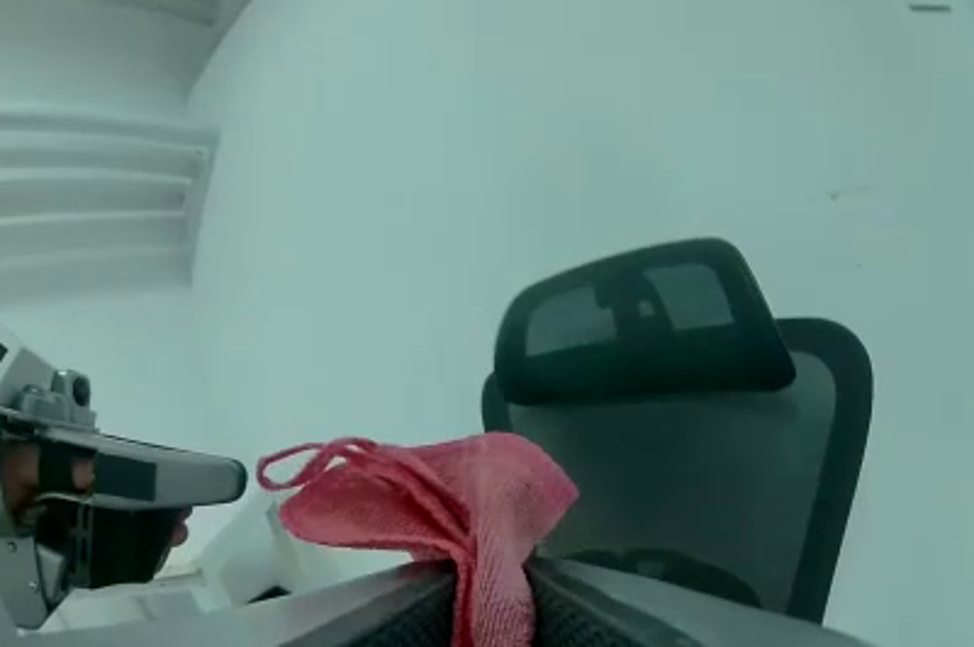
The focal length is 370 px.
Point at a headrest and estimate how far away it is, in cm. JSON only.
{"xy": [675, 317], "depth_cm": 38.3}
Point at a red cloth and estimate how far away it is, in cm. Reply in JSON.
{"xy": [473, 502], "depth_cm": 9.3}
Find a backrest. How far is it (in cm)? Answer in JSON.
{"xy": [707, 429], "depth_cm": 40.3}
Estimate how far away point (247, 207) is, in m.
0.993
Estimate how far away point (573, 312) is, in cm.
46.1
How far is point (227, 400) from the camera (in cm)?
128.7
